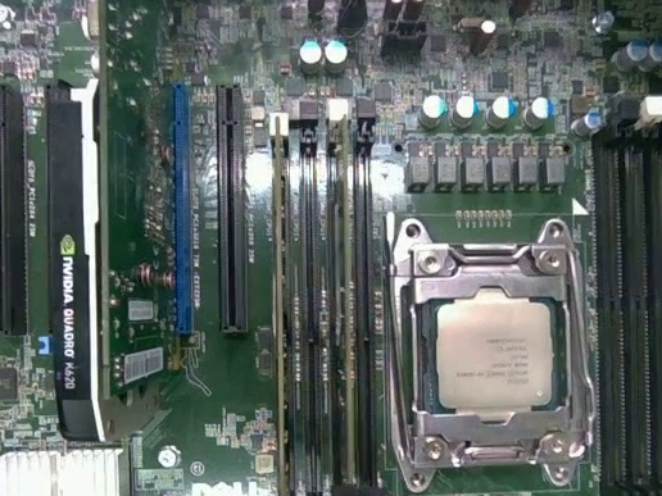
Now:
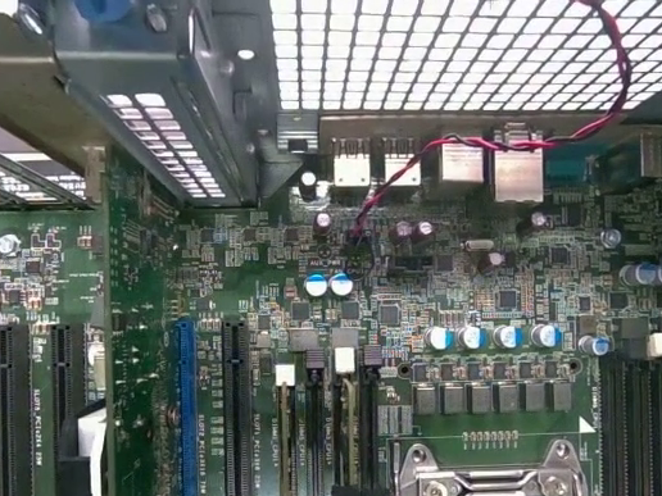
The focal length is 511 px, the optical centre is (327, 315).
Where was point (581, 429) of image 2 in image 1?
[575, 211]
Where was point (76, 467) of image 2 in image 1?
[69, 110]
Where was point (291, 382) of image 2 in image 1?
[285, 135]
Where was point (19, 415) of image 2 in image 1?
[13, 177]
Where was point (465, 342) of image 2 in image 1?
[458, 115]
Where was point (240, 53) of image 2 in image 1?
out of view
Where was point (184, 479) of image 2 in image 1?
[177, 241]
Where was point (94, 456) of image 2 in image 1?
[87, 103]
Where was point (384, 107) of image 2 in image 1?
out of view
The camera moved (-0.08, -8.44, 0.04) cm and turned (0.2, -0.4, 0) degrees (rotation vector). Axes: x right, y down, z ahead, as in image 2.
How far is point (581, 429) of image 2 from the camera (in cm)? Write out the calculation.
Match in image 1: (575, 211)
Lens distortion: small
Without the rotation = (575, 211) rotated by (-0.2, 0.4, 0) degrees = (579, 213)
Parallax in y = 213 - 429 = -216 px
Pixels from centre = 213 - 315 = -102 px
Depth = (focal length * move down - pixels from centre * move ahead) / parallax = (511 * (-8.44) - (-102) * 0.04) / (-216) = (-4312.84 - (-4.08)) / (-216) = -4308.76 / (-216) = 19.9 cm
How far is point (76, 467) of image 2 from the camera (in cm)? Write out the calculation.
Match in image 1: (69, 110)
Lens distortion: small
Without the rotation = (69, 110) rotated by (-0.2, 0.4, 0) degrees = (74, 113)
Parallax in y = 113 - 467 = -354 px
Pixels from centre = 113 - 315 = -202 px
Depth = (focal length * move down - pixels from centre * move ahead) / parallax = (511 * (-8.44) - (-202) * 0.04) / (-354) = (-4312.84 - (-8.08)) / (-354) = -4304.76 / (-354) = 12.2 cm
